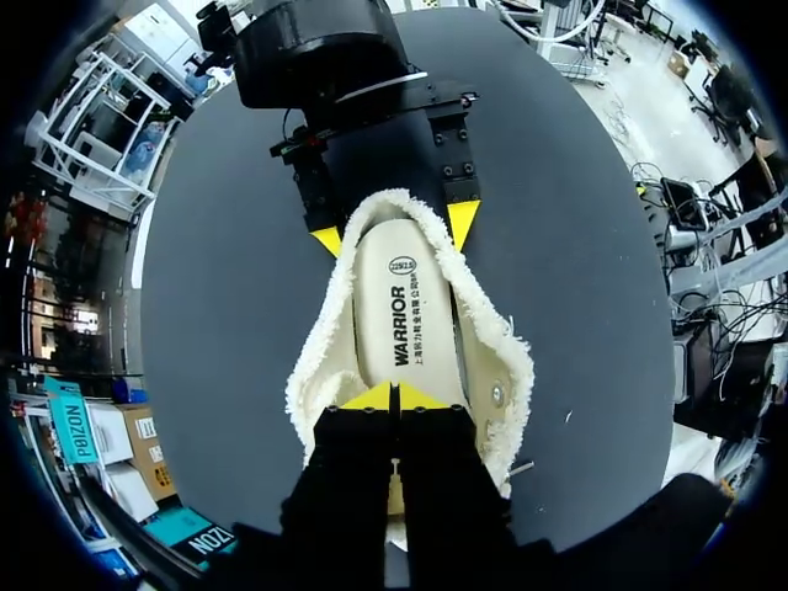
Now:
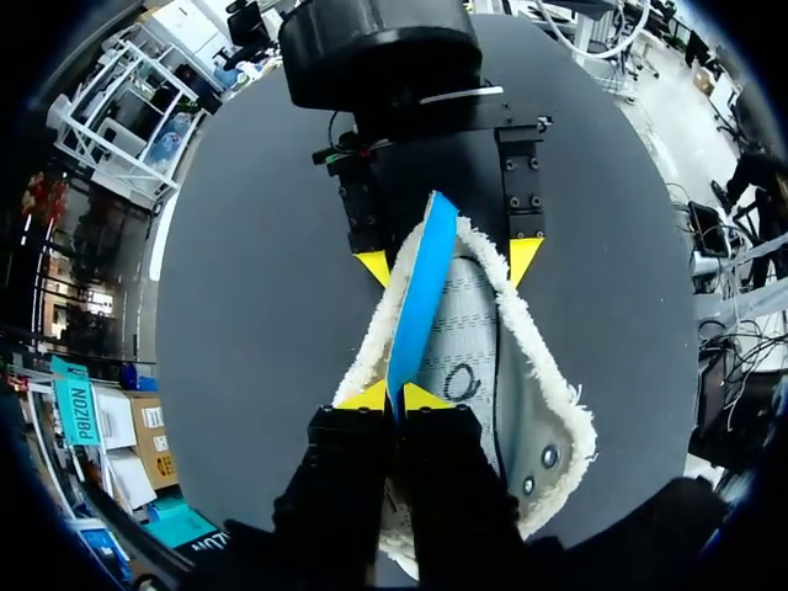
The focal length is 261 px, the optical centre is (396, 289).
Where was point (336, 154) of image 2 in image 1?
[290, 146]
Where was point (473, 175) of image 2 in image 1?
[416, 153]
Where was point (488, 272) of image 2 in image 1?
[427, 233]
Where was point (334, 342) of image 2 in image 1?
[297, 316]
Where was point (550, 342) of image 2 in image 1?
[499, 299]
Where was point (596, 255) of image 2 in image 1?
[540, 214]
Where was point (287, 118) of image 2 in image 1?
[248, 119]
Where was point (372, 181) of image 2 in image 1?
[317, 165]
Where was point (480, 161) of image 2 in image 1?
[423, 140]
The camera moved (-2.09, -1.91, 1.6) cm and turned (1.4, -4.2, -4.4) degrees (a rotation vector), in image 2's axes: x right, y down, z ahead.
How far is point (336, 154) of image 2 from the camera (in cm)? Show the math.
In image 1: (290, 146)
Lens distortion: too large to triangulate
Depth by eye ~ 13.3 cm
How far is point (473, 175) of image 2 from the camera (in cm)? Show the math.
In image 1: (416, 153)
Lens distortion: too large to triangulate
Depth by eye ~ 18.8 cm
